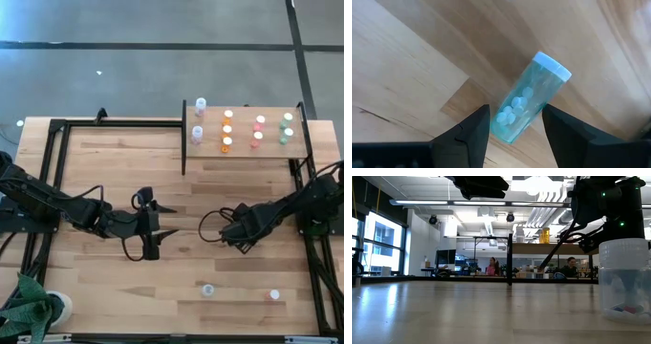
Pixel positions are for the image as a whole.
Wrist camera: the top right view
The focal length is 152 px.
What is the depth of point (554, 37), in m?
0.10
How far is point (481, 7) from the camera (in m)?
0.09
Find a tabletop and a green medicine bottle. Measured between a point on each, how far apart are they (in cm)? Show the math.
Tabletop: pixel (407, 70), depth ≈ 8.7 cm
Green medicine bottle: pixel (532, 97), depth ≈ 9.6 cm
Gap in the image plane ≈ 7.5 cm
Depth gap = 9.6 - 8.7 = 0.9 cm
Straight-line distance = √(gap in the image plane² + depth gap²) = √(7.5² + 0.9²) = 7.6 cm
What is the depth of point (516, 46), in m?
0.10
